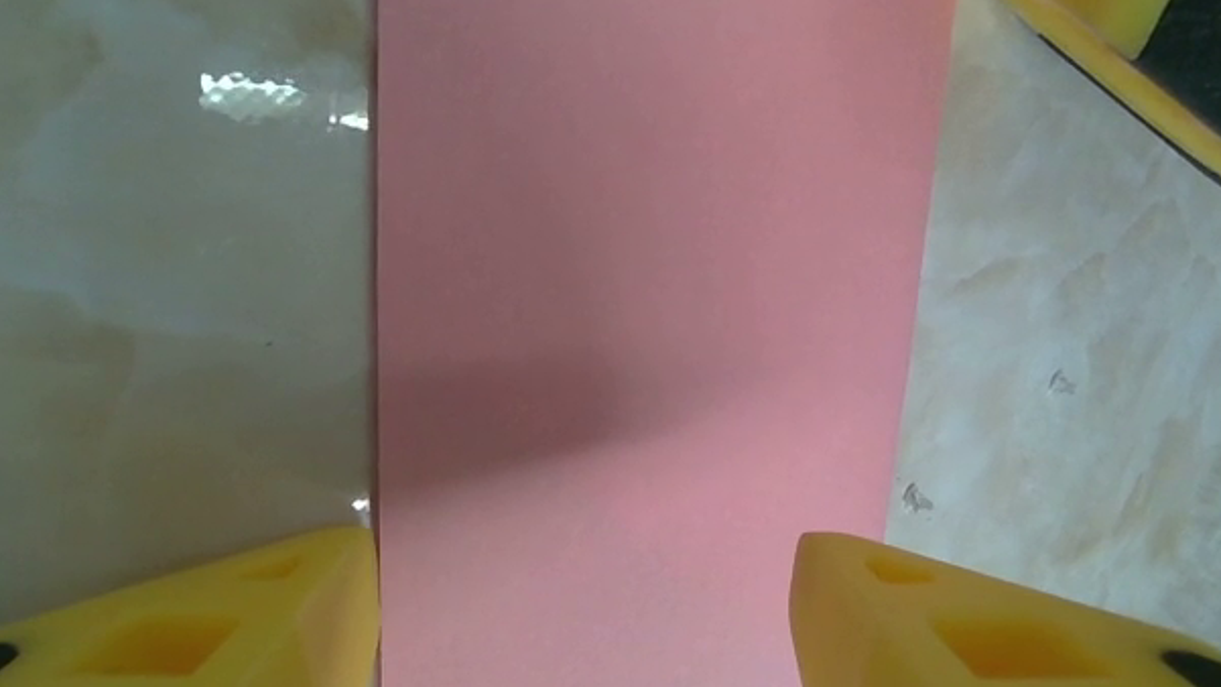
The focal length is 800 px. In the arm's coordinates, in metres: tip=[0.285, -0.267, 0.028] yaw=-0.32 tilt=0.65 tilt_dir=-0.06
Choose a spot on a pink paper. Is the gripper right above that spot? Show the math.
Pink paper: pixel (667, 3)
Where the gripper would land: (518, 506)
Offset right in the image ≈ 0.022 m
Offset up in the image ≈ 0.063 m
Image right, in the arm's axes = (cos(yaw), sin(yaw)) = (cos(-0.32), sin(-0.32)) = (0.949, -0.315)
Image up, in the arm's axes = (-sin(yaw), cos(yaw)) = (0.315, 0.949)
Move = offset right * image right + offset up * image up = 0.022 * (0.949, -0.315) + 0.063 * (0.315, 0.949) = (0.041, 0.053) m
Goal = tip + move = (0.285, -0.267) + (0.041, 0.053) = (0.326, -0.214) m
Length of the move = sqrt(0.041^2 + 0.053^2) = 0.067 m
Lined up (within 0.02 m)? 0.067 >= 0.02, so no
